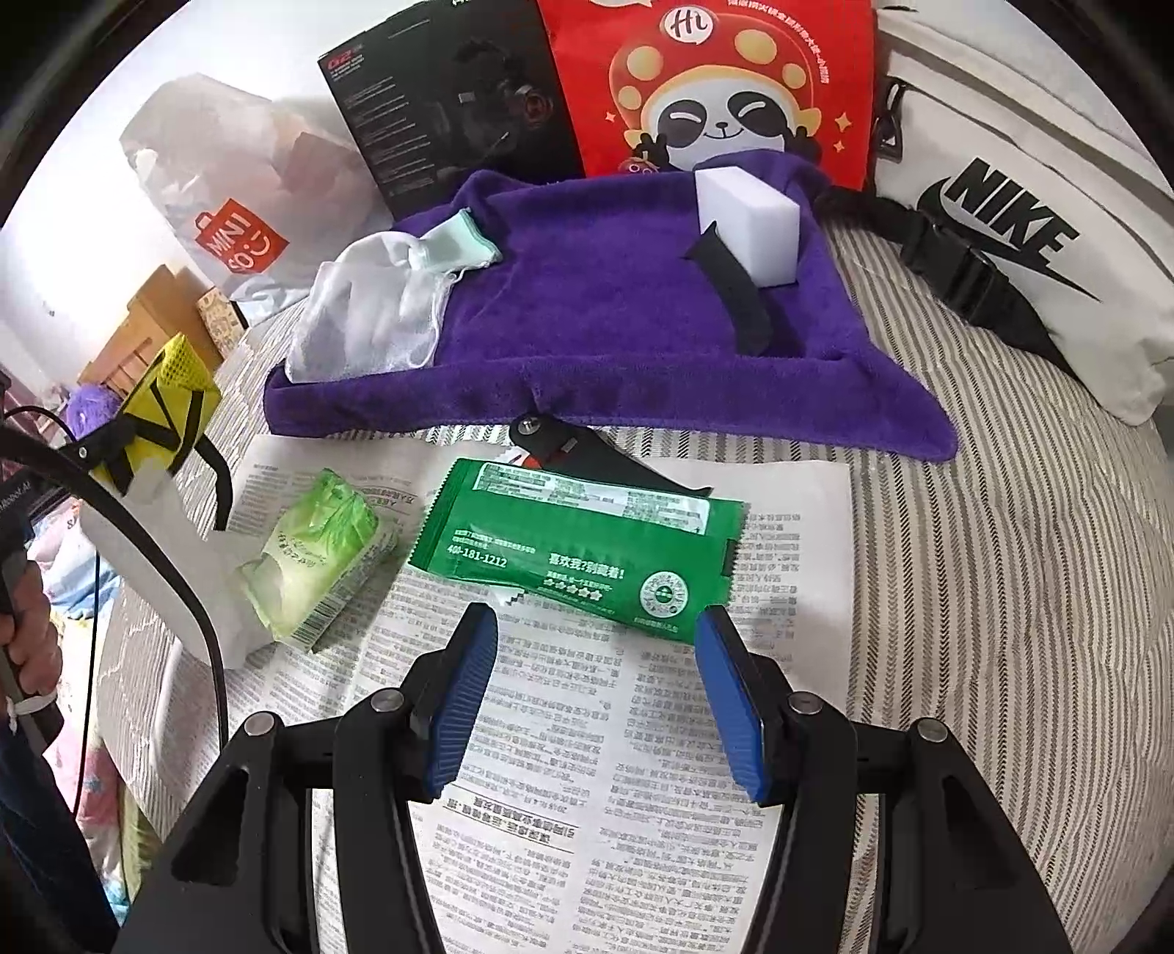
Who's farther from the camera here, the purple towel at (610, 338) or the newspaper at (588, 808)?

the purple towel

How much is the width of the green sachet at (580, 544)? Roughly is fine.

2 inches

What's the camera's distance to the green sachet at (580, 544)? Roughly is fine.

7 inches

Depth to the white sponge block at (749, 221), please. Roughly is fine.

7 inches

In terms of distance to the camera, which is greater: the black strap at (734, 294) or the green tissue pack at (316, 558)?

the black strap

